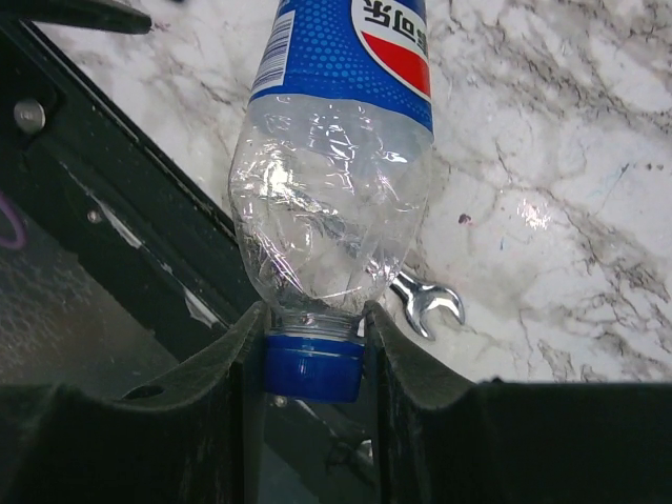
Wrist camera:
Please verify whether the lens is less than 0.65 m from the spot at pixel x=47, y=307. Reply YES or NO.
YES
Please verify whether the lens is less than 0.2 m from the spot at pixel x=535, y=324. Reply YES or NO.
NO
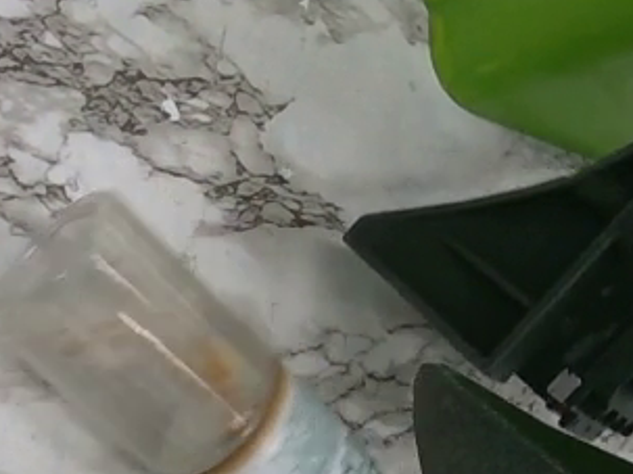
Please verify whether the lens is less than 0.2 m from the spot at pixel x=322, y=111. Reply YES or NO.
NO
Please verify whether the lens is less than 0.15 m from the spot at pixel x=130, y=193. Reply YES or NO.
NO
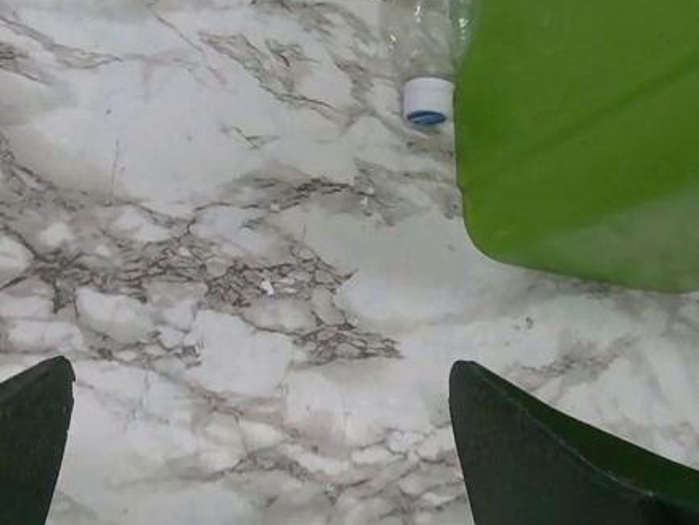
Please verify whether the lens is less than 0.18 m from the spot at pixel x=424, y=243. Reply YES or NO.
NO
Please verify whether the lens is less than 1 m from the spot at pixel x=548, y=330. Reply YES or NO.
YES
